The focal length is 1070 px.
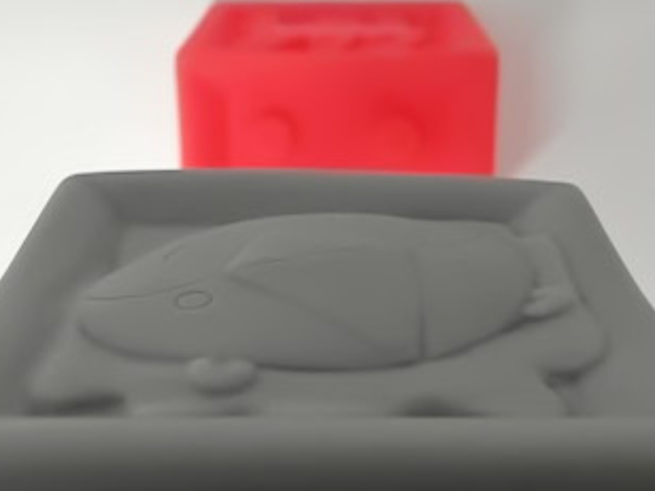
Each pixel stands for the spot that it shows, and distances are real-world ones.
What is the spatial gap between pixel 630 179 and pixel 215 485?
18.4 cm

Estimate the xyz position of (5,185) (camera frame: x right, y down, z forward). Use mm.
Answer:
(-72, -13, 240)

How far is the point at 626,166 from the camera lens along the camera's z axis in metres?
0.236

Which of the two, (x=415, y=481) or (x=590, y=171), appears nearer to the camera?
(x=415, y=481)

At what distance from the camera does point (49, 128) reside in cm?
23.5

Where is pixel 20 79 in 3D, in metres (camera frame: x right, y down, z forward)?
(-0.066, -0.036, 0.231)

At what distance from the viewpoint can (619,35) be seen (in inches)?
8.86

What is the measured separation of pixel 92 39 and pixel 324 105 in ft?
0.237

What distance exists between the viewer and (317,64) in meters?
0.176

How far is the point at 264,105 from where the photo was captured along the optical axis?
0.178 metres

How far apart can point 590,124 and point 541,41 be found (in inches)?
0.85

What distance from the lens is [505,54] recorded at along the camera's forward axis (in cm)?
22.7

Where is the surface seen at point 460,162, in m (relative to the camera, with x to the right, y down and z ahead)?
(0.023, -0.014, 0.183)

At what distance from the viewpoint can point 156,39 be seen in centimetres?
22.7

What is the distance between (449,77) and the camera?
0.176 m

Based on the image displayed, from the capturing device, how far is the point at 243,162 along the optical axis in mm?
183

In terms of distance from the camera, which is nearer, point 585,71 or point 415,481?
point 415,481

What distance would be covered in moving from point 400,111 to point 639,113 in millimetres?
76

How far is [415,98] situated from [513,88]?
5.9 centimetres
